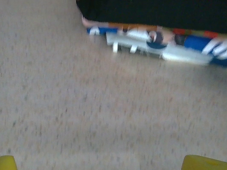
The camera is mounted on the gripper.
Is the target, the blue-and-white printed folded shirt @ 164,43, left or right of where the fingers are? Right
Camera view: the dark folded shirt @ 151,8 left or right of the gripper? Right
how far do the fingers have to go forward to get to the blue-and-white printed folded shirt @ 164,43 167 millimeters
